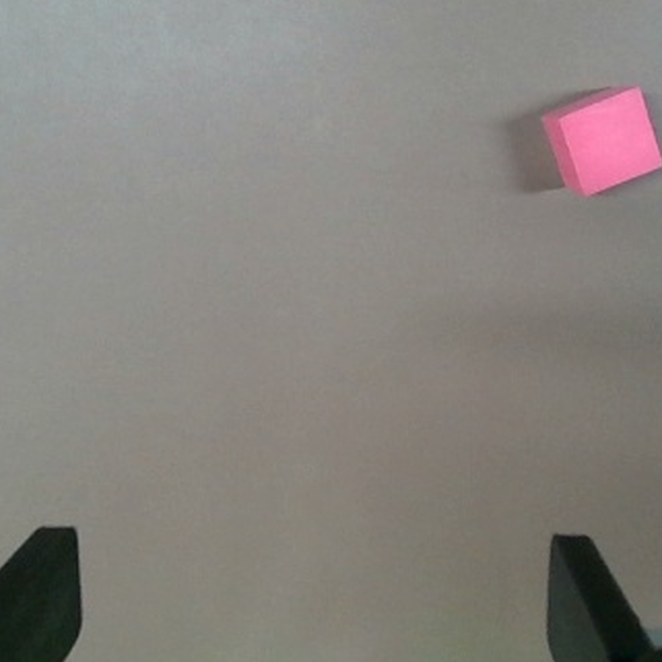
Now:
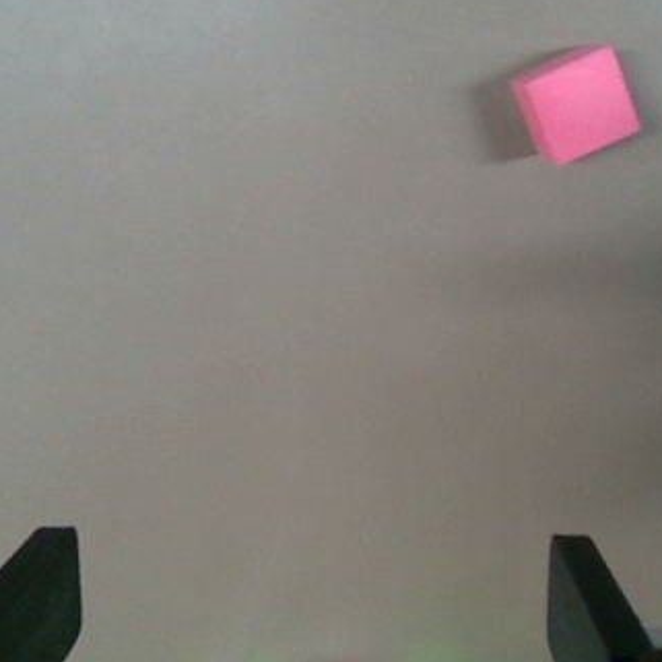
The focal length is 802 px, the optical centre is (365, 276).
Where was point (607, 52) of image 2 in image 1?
[635, 93]
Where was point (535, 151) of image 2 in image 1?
[562, 183]
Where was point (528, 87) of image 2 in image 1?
[560, 123]
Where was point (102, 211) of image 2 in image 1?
[148, 222]
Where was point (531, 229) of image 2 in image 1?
[555, 258]
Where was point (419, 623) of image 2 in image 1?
[430, 642]
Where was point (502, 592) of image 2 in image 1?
[512, 614]
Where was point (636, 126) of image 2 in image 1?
[659, 163]
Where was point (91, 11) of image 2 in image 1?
[153, 34]
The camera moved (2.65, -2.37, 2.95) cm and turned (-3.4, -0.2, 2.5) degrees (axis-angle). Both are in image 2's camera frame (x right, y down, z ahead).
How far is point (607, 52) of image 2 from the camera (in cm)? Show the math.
Match in image 1: (635, 93)
Lens distortion: small
Corrected for the turn = (635, 93) rotated by (3.4, 0.2, -2.5) degrees = (633, 30)
Parallax in x = 633 - 607 = 26 px
Pixels from centre = 633 - 365 = 268 px
Depth = (focal length * move right - pixels from centre * move ahead) / parallax = (802 * 2.65 - 268 * 2.95) / 26 = (2125.3 - 790.6) / 26 = 1334.7 / 26 = 51.3 cm
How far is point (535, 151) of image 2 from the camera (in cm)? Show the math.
Match in image 1: (562, 183)
Lens distortion: small
Corrected for the turn = (562, 183) rotated by (3.4, 0.2, -2.5) degrees = (561, 126)
Parallax in x = 561 - 535 = 26 px
Pixels from centre = 561 - 365 = 196 px
Depth = (focal length * move right - pixels from centre * move ahead) / parallax = (802 * 2.65 - 196 * 2.95) / 26 = (2125.3 - 578.2) / 26 = 1547.1 / 26 = 59.5 cm
